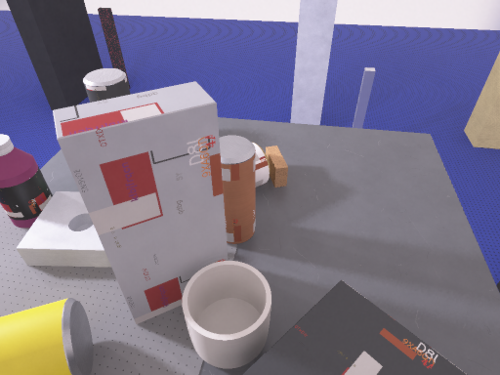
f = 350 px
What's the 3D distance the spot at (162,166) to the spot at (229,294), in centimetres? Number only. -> 18.1
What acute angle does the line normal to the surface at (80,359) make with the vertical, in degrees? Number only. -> 90
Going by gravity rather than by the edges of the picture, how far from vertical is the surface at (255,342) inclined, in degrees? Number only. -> 1
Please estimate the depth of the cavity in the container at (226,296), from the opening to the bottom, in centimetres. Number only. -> 5.7
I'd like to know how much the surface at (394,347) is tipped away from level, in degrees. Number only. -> 0
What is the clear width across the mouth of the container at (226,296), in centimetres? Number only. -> 7.2
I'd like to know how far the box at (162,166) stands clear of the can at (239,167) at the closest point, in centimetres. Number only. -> 2.4
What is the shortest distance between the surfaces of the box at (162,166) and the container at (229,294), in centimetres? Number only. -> 0.8
